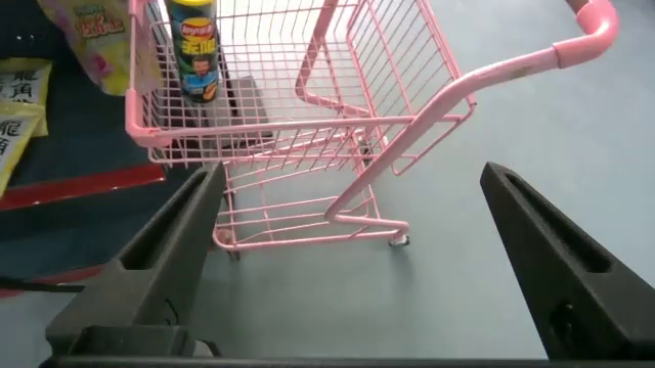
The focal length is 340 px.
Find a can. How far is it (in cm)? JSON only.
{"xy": [194, 67], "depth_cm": 51.9}
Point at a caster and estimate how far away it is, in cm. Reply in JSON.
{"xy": [396, 243], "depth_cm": 112.3}
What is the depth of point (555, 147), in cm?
142.2
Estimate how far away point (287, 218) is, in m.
1.12
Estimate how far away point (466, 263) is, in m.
1.17
